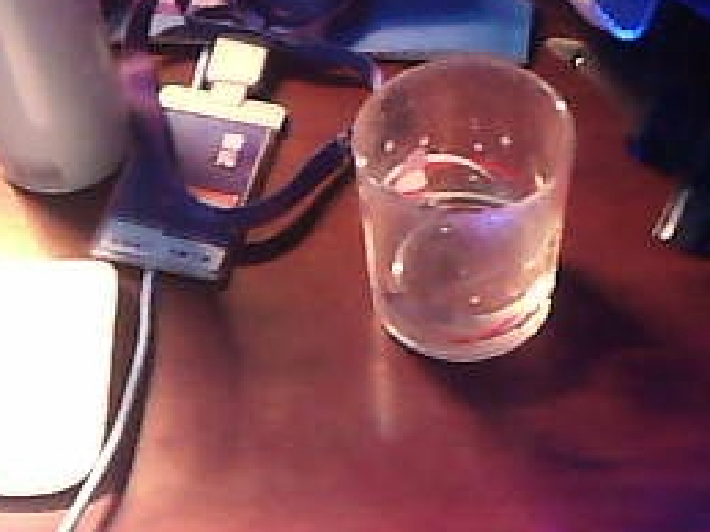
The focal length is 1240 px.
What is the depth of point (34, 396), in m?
0.490
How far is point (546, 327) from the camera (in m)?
0.502
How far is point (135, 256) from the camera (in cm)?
53.3
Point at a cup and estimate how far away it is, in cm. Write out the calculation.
Location: (464, 141)
Endpoints: (454, 59), (490, 358)
Apparent span = √((490 − 454)² + (358 − 59)²) = 301 px
Physical span ≈ 11.6 cm
Depth = focal length × physical span ÷ apparent span = 1240 × 11.6 ÷ 301 = 47.8 cm
